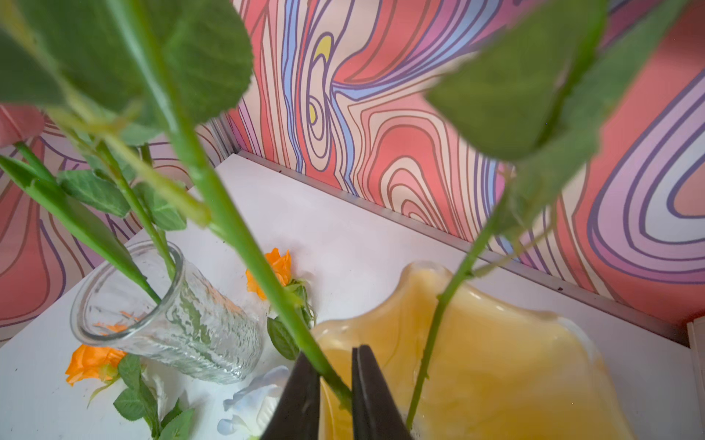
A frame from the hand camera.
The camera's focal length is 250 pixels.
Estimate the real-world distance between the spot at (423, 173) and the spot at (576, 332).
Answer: 31.4 cm
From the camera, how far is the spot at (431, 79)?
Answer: 30.8 cm
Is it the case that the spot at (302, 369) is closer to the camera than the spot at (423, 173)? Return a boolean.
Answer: True
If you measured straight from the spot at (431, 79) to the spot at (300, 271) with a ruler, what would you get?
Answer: 31.9 cm
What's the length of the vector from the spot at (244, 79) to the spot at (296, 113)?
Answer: 43.4 cm
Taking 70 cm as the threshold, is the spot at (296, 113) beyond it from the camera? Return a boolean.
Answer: False
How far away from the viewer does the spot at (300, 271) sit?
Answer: 40.5 cm
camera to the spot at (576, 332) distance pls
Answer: 11.6 cm
